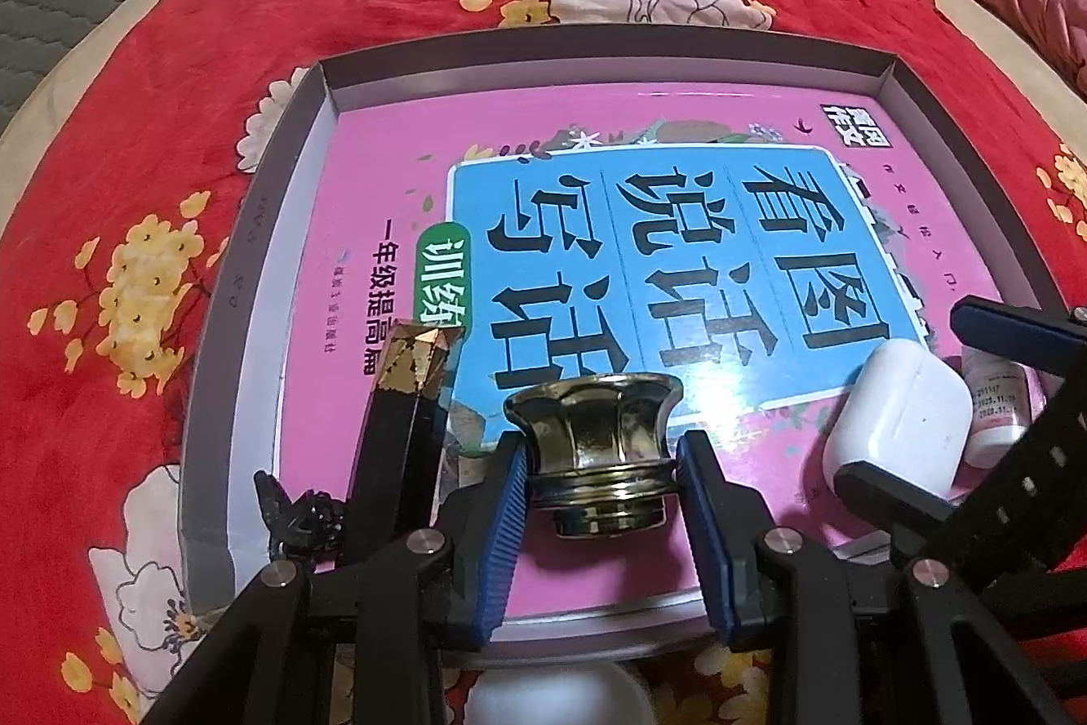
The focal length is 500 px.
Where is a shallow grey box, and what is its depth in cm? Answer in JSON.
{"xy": [203, 365], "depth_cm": 10.9}
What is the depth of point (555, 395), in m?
0.11
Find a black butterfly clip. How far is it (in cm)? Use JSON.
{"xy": [298, 518], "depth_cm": 10.2}
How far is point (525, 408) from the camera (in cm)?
11.0
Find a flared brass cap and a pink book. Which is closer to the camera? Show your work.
Flared brass cap: pixel (596, 414), depth ~ 10.8 cm
Pink book: pixel (384, 202), depth ~ 17.5 cm
Depths: 10.8 < 17.5
Answer: flared brass cap
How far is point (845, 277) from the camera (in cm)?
17.2
